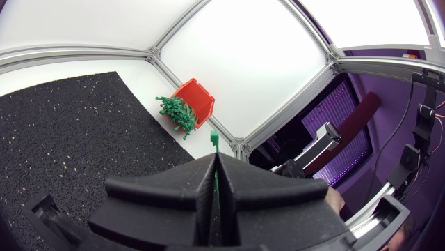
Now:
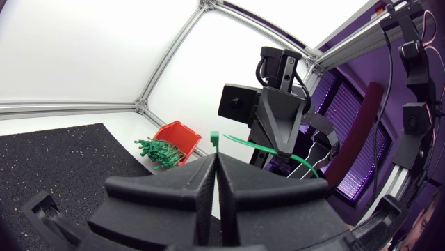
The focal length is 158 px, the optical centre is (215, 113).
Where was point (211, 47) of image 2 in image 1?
[241, 12]
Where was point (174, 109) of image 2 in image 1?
[189, 66]
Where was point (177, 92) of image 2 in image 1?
[196, 48]
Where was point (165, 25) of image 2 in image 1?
out of view
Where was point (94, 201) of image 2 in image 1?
[116, 171]
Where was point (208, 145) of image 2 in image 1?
[216, 108]
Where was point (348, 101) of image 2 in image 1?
[344, 99]
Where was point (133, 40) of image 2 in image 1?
out of view
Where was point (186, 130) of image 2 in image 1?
[201, 90]
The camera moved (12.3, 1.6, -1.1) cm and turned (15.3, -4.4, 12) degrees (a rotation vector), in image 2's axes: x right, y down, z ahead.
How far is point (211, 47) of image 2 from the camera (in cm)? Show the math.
Match in image 1: (241, 12)
Lens distortion: too large to triangulate
Estimated depth ≈ 80.2 cm
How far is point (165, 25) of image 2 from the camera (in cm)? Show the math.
Match in image 1: out of view, so can't triangulate
Estimated depth ≈ 67.0 cm
